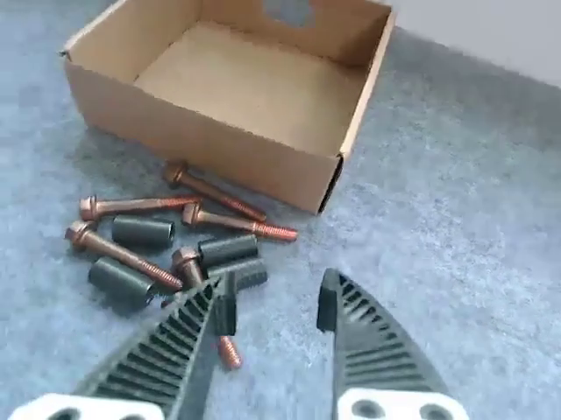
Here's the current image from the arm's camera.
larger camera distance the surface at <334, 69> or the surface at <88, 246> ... surface at <334, 69>
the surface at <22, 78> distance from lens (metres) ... 0.309
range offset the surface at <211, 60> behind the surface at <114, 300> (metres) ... 0.116
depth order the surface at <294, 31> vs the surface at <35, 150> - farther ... surface at <294, 31>
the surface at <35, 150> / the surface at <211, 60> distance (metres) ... 0.156
